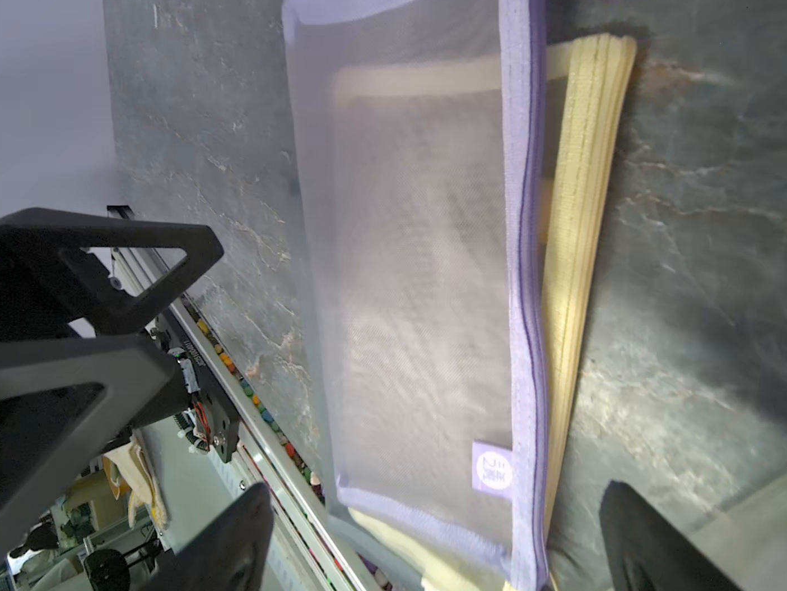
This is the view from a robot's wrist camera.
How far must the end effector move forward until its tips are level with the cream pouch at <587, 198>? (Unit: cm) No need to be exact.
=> 6
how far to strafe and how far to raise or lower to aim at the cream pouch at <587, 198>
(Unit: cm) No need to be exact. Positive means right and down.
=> (5, -6)
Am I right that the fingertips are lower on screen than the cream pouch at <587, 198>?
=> yes
